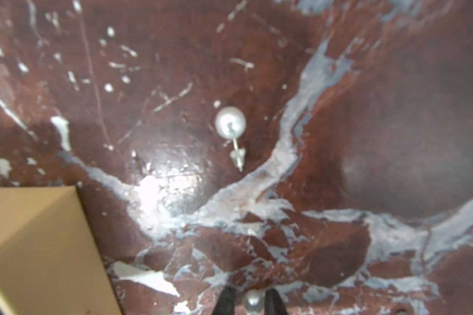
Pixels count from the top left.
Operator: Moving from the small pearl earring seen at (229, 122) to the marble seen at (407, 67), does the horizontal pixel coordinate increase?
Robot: Yes.
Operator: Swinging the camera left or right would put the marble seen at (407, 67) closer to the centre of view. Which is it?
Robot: Right.
